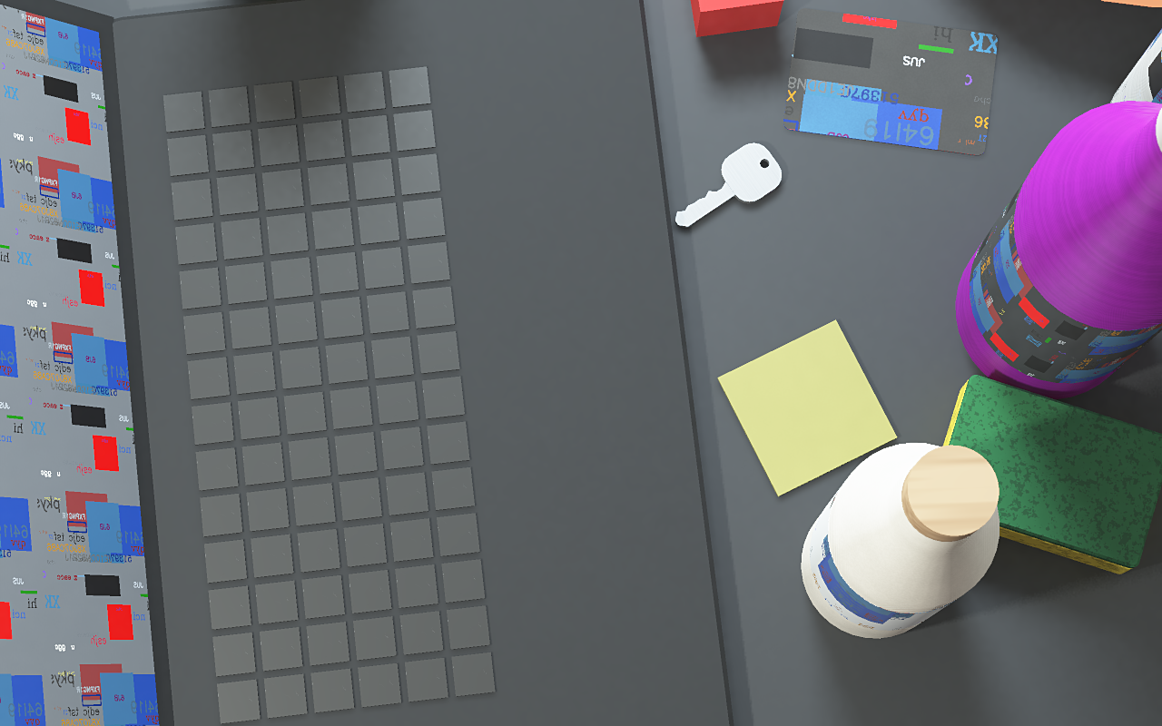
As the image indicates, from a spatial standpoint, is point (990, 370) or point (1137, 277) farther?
point (990, 370)

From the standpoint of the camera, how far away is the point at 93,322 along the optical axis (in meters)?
1.10

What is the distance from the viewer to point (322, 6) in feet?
3.76

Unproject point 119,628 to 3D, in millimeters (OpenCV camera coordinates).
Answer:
(-183, 105, 1074)

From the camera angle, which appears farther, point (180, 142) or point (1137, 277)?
point (180, 142)

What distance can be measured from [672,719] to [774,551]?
8.2cm

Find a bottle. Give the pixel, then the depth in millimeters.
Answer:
[902, 538], 932 millimeters

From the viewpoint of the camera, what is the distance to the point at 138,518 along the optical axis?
3.598 feet

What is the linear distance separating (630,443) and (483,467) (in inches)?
2.40

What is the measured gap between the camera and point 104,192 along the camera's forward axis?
3.668 feet

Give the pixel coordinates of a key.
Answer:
[737,182]

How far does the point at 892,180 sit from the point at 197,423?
1.011 ft

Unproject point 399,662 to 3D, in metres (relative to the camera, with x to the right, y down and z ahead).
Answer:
(-0.073, 0.121, 1.097)

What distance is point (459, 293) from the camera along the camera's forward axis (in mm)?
1124

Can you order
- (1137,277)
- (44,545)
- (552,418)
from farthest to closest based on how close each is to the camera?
(552,418) > (44,545) > (1137,277)

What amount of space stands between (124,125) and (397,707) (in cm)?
26.9

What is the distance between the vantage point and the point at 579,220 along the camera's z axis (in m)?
1.13

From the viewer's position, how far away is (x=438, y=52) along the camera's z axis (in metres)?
1.14

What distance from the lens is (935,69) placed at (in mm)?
1155
